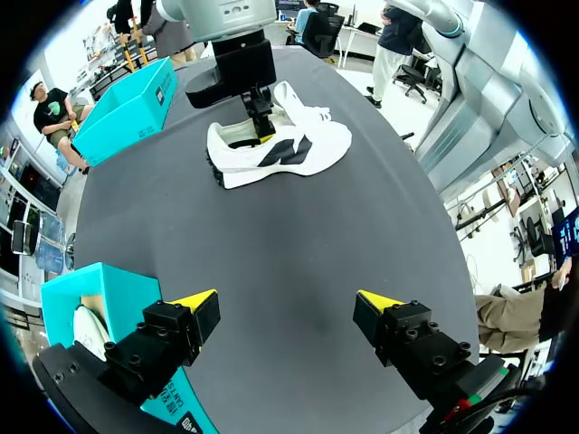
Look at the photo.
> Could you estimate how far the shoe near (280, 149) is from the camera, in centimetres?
30.2
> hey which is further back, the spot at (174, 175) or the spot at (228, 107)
spot at (228, 107)
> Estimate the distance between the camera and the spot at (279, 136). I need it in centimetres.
28.5
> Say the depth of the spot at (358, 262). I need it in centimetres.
30.9
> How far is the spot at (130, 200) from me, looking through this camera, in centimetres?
32.3
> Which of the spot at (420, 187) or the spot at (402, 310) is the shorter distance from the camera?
spot at (402, 310)
